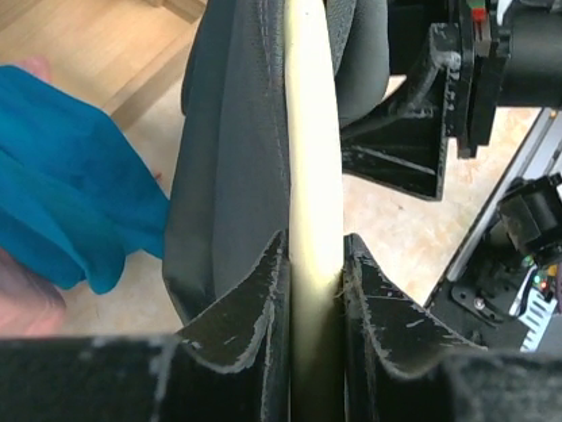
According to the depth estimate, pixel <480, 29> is 21.6cm from the camera.
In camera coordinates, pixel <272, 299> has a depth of 9.9cm.
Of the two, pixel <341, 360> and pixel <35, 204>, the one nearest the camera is pixel <341, 360>.
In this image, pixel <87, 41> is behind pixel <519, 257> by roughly 10.5cm.
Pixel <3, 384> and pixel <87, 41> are 75.2cm apart.
